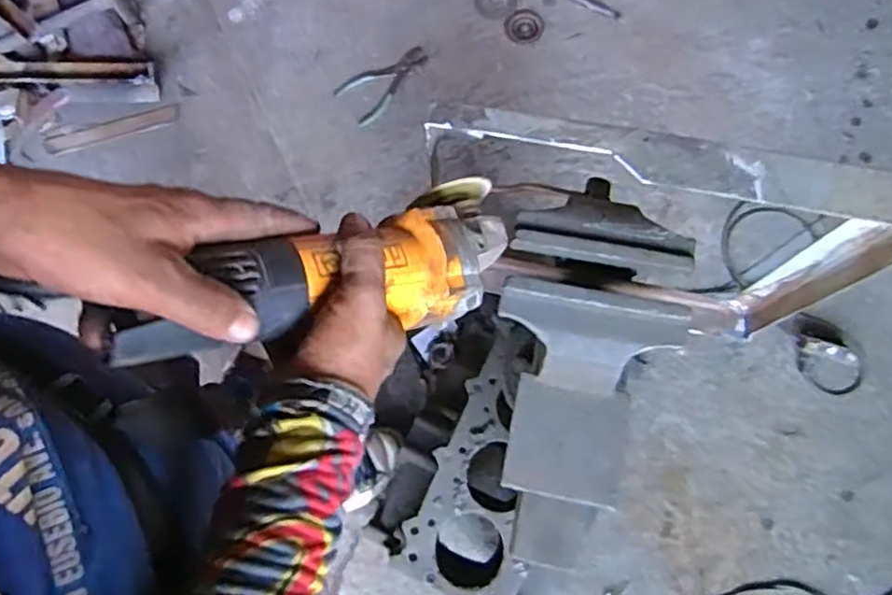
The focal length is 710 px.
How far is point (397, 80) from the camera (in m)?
1.427
